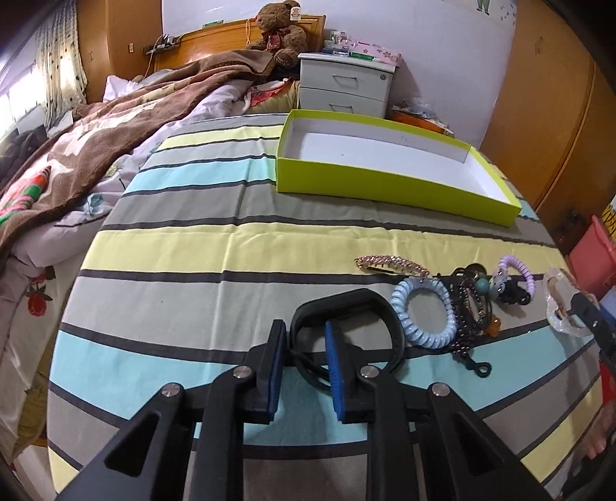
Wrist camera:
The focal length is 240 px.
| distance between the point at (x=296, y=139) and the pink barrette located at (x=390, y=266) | 0.202 metres. |
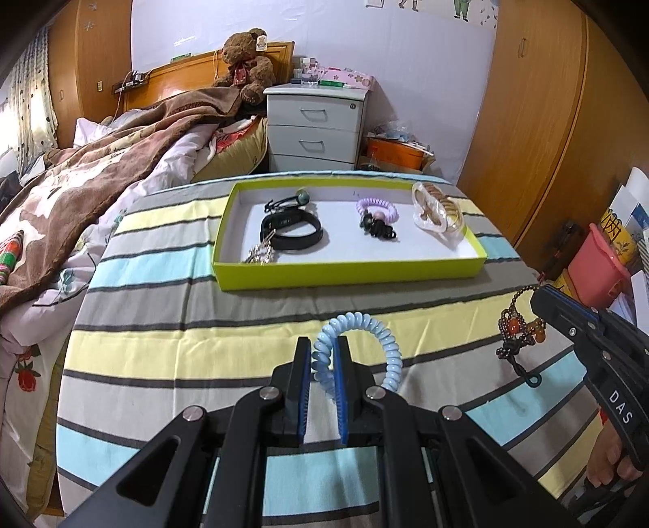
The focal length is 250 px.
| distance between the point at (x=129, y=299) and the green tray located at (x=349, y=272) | 0.220 metres. |
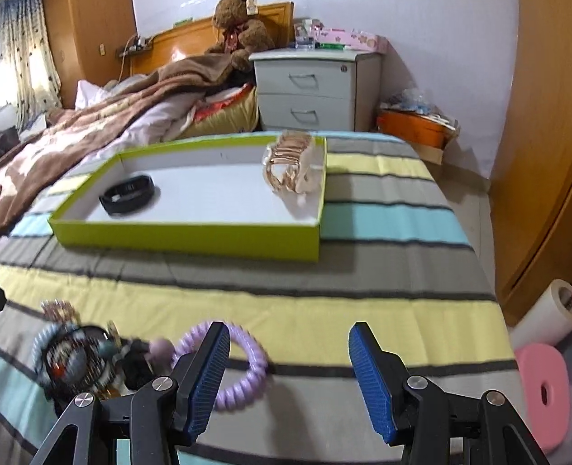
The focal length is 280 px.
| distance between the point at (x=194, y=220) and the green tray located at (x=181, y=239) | 0.044 metres. |
